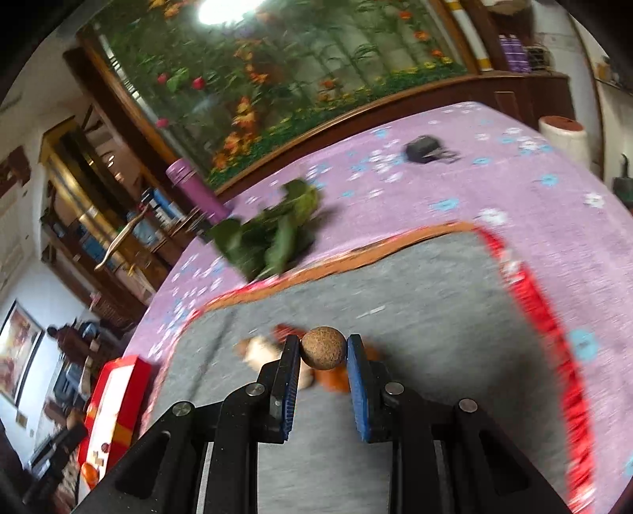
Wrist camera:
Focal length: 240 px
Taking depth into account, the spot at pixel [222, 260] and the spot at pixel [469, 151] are four hundred forty-nine millimetres apart.
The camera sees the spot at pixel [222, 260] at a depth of four hundred thirty-one millimetres.
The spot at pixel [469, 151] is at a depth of two hundred fifty-two millimetres.
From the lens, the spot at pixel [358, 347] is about one hundred eight millimetres away.
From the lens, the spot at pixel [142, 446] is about forty-six millimetres away.
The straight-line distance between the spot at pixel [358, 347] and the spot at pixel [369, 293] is eighty-seven millimetres.
